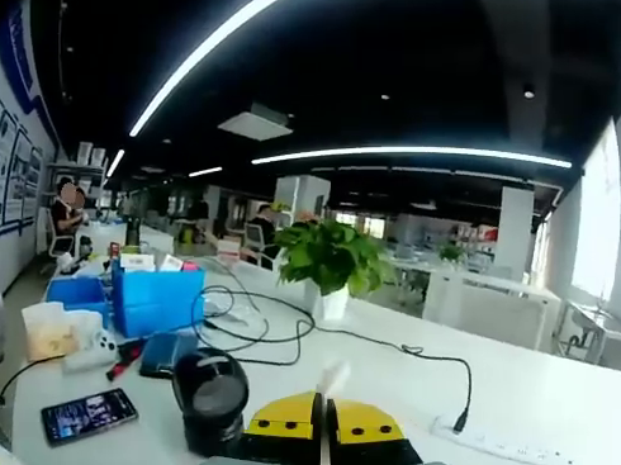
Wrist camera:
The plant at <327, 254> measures 27.8 centimetres across.
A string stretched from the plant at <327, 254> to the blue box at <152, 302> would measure 47.4 centimetres.
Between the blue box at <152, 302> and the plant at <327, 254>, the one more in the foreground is the blue box.
